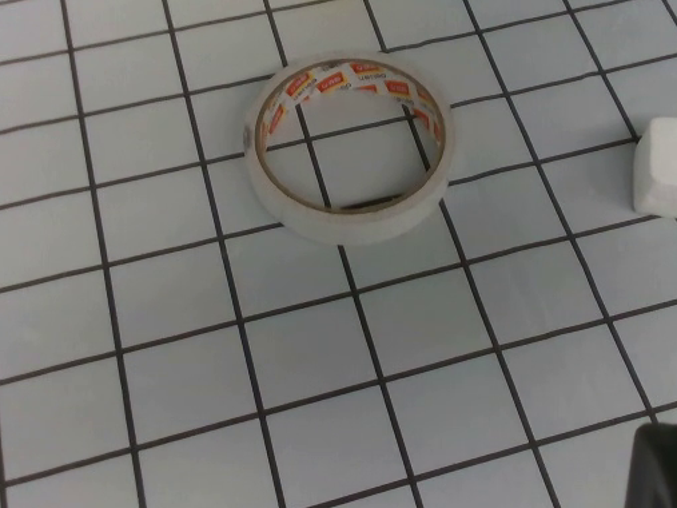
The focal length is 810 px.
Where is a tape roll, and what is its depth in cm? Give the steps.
Pixel: (345, 70)
Endpoints: (245, 148), (454, 148)
Size in pixels = 454 − 245 = 209 px
True size ≈ 9.3 cm
Depth = focal length × true size ÷ size in pixels = 810 × 9.3 ÷ 209 = 36.0 cm
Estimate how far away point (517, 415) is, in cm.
32.5
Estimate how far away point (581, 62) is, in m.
0.414
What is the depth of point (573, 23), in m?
0.426
